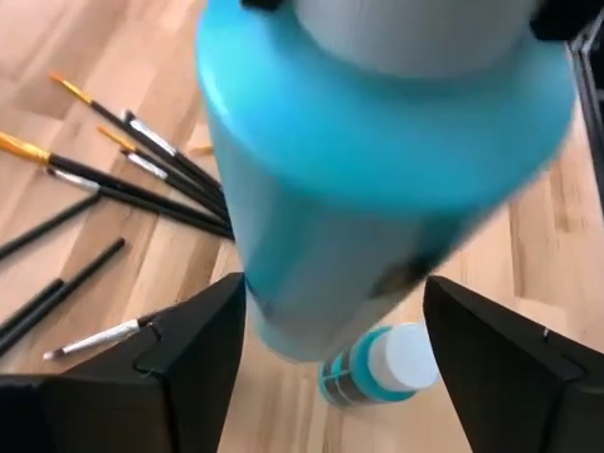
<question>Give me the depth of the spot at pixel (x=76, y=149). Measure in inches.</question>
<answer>11.2 inches</answer>
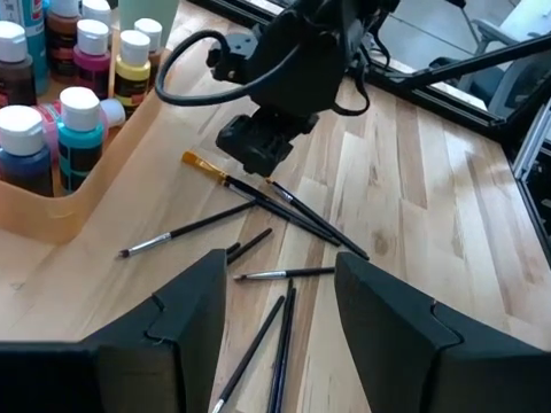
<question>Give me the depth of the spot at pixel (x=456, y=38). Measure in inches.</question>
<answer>153.6 inches</answer>
